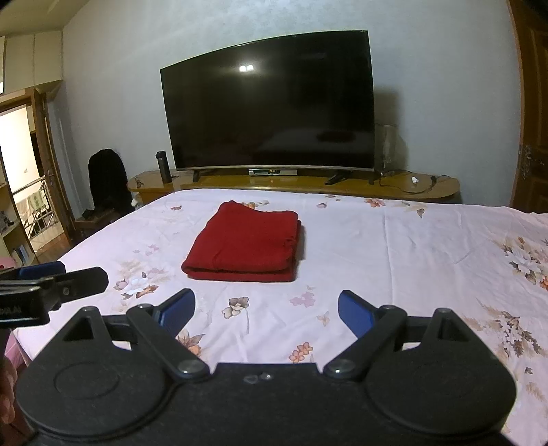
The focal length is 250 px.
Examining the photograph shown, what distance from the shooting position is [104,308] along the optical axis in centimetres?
43.9

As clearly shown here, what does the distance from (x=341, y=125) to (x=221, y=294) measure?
96.4cm

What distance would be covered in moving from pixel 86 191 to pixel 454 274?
3.265 metres

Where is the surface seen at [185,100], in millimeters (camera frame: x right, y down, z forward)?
(-464, -749, 1248)

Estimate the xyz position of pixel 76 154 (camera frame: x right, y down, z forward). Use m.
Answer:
(-2.186, -0.884, 2.203)

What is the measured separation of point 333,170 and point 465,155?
0.840 meters

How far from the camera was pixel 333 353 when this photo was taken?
310mm

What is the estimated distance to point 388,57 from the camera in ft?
3.290

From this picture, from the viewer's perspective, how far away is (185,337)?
14.47 inches

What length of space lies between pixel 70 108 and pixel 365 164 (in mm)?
2976

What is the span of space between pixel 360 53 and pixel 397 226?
82.2cm

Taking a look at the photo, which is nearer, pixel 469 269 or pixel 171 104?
pixel 469 269

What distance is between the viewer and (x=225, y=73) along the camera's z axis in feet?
3.617

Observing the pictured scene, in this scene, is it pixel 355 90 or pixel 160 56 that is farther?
pixel 160 56

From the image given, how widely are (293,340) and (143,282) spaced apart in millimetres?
359

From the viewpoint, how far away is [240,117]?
120.8 centimetres

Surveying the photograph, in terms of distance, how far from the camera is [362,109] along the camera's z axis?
99.1 cm

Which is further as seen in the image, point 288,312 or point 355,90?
point 355,90

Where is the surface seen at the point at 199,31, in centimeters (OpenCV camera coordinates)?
(-44.9, -132.6, 123.9)

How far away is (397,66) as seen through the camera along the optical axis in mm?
1012

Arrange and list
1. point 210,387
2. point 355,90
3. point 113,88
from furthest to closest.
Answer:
1. point 113,88
2. point 355,90
3. point 210,387

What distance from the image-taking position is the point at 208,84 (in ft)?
3.810

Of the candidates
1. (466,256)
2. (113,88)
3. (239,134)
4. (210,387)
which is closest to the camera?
(210,387)
